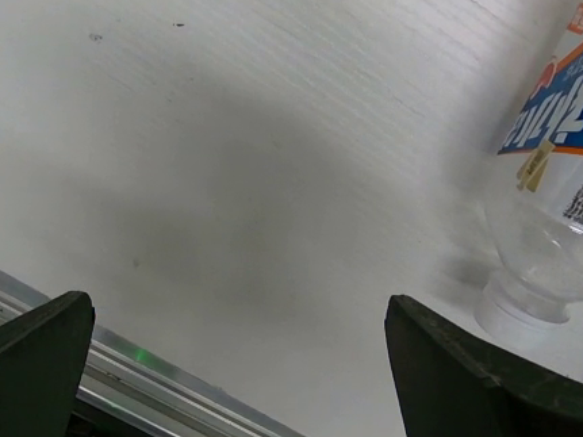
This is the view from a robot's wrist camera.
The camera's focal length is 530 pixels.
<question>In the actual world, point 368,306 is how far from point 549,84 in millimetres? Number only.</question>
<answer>122</answer>
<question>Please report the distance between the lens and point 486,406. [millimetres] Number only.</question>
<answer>85</answer>
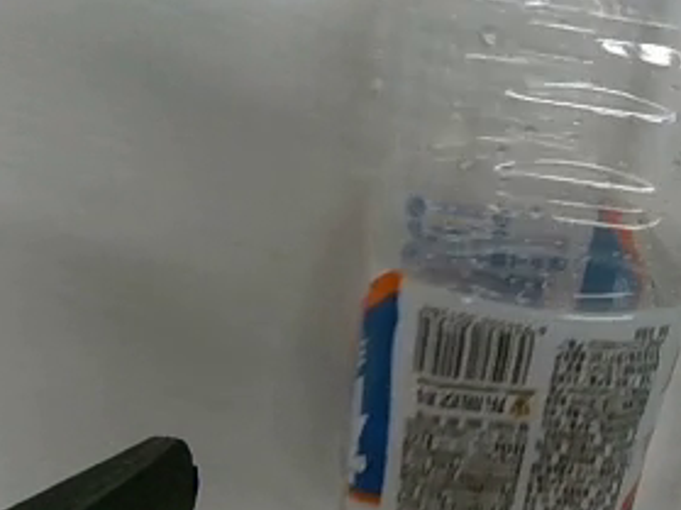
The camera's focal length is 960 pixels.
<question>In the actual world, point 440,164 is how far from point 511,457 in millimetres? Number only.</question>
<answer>73</answer>
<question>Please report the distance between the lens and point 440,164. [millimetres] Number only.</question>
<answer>222</answer>
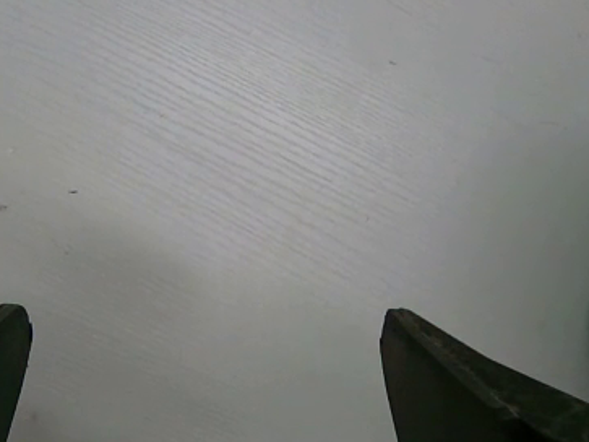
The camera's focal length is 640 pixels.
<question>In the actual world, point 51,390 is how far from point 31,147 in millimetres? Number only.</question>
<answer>121</answer>
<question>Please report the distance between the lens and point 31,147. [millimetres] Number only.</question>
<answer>303</answer>
